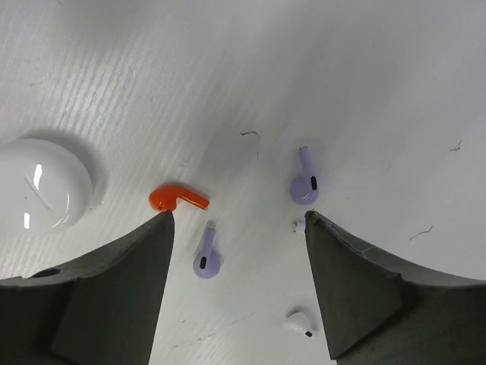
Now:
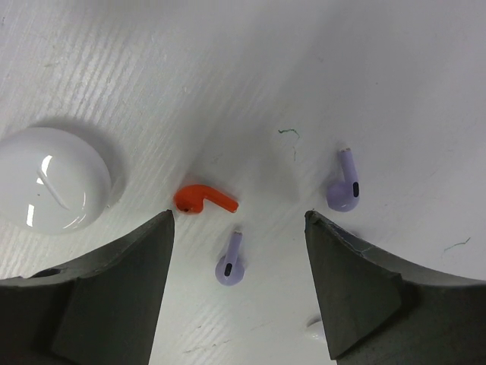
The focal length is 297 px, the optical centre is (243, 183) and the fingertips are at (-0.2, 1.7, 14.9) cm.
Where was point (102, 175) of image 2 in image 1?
[84, 179]
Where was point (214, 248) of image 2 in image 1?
[190, 243]
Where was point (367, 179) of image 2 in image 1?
[324, 173]
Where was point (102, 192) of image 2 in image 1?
[84, 195]
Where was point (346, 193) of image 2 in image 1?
[306, 187]
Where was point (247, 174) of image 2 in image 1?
[215, 174]
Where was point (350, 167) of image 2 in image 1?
[308, 163]
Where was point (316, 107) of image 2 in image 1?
[272, 111]
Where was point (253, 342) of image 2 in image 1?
[236, 335]
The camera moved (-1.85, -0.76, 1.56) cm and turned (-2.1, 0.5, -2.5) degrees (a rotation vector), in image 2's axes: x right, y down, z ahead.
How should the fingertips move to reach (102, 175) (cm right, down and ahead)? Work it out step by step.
Same point in image 1: (84, 179)
Lens distortion: small
With the camera's turn undone = (84, 179) rotated by (2.1, -0.5, 2.5) degrees = (81, 161)
Disparity in x = 81 - 102 = -21 px
Pixels from centre = 81 - 243 = -162 px
Depth = (focal length × move right - pixels from centre × move ahead) / disparity = (297 × (-1.85) - (-162) × 1.56) / (-21) = (-549.45 - (-252.72)) / (-21) = -296.73 / (-21) = 14.1 cm
Right of the camera = (x - centre x) × depth / focal length = (102 - 243) × 14.1 / 297 = -6.7 cm
Down from the camera = (y - centre y) × depth / focal length = (175 - 183) × 14.1 / 297 = -0.4 cm
Offset = (right, down, depth) - fingertips = (-6.7, -0.4, 14.1) - (-0.2, 1.7, 14.9) = (-6.5, -2.1, -0.8) cm
Would closing now pinch that exact spot? no
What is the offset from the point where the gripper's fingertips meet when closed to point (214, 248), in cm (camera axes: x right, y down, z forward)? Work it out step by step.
Same point in image 1: (190, 243)
Lens distortion: small
With the camera's turn undone = (190, 243) rotated by (2.1, -0.5, 2.5) degrees = (185, 229)
Disparity in x = 185 - 214 = -29 px
Pixels from centre = 185 - 243 = -58 px
Depth = (focal length × move right - pixels from centre × move ahead) / disparity = (297 × (-1.85) - (-58) × 1.56) / (-29) = (-549.45 - (-90.48)) / (-29) = -458.97 / (-29) = 15.8 cm
Right of the camera = (x - centre x) × depth / focal length = (214 - 243) × 15.8 / 297 = -1.5 cm
Down from the camera = (y - centre y) × depth / focal length = (248 - 183) × 15.8 / 297 = 3.5 cm
Offset = (right, down, depth) - fingertips = (-1.5, 3.5, 15.8) - (-0.2, 1.7, 14.9) = (-1.3, 1.8, 0.9) cm
Would closing now pinch that exact spot? maybe
